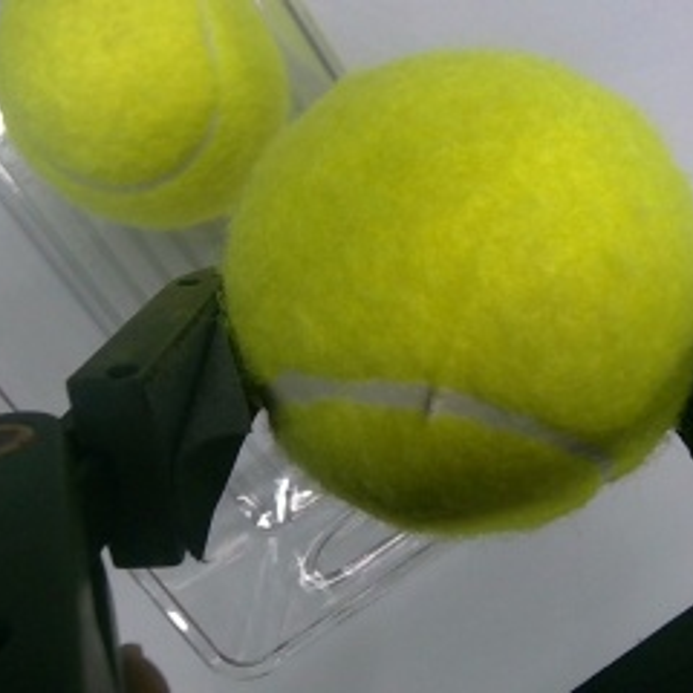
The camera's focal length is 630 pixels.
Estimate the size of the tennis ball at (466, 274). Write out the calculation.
True size ≈ 5.6 cm
Edges: (376, 71), (570, 509)
Apparent size = √((570 - 376)² + (509 - 71)²) = 479 px
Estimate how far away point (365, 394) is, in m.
0.064
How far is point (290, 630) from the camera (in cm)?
22.4
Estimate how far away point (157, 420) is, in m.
0.072
